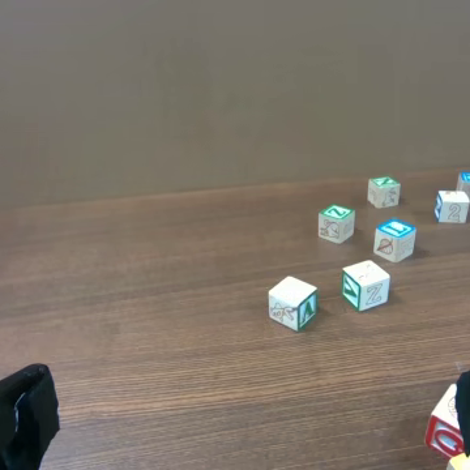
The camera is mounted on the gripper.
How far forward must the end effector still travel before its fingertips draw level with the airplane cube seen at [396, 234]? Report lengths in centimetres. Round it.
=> 31 cm
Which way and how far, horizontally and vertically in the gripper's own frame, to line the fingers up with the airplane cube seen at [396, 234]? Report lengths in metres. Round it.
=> 0.13 m to the right, then 0.11 m down
